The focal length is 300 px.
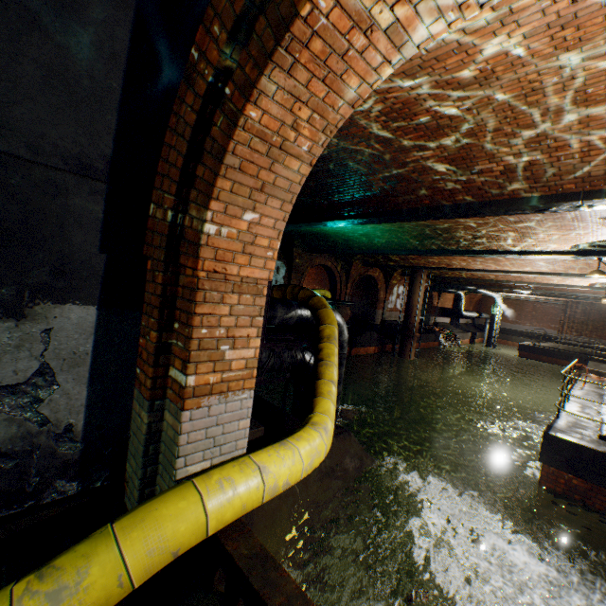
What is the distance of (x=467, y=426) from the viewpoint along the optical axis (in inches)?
801

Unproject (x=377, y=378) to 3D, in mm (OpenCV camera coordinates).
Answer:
(5098, 5163, 20781)

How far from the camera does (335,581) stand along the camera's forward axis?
2.71 m

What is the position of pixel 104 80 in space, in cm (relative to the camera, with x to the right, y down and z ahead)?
(-130, -145, 198)

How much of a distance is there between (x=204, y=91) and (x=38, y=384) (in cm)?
240

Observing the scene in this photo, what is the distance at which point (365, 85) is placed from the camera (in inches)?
78.9

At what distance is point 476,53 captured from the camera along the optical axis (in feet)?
8.78

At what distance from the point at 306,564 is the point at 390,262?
16.3 metres

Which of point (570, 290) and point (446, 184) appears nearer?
point (446, 184)

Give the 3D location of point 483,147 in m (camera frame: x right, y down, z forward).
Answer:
(2.53, -2.18, 4.25)

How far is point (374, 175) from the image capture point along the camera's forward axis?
18.7ft

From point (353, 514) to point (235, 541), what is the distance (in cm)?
179

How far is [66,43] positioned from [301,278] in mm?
15573

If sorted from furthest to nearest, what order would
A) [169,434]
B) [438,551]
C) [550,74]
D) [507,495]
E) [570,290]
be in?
[570,290]
[507,495]
[438,551]
[550,74]
[169,434]

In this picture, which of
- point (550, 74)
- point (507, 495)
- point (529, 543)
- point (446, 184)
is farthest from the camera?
point (507, 495)

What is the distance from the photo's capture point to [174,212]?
2.28m

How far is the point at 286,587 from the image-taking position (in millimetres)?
1937

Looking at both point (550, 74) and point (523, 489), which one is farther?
point (523, 489)

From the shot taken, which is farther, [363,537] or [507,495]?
[507,495]

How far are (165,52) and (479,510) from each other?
608 inches

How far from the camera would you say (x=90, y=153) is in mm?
2143

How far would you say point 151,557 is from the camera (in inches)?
73.0

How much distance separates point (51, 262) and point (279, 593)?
8.85 feet
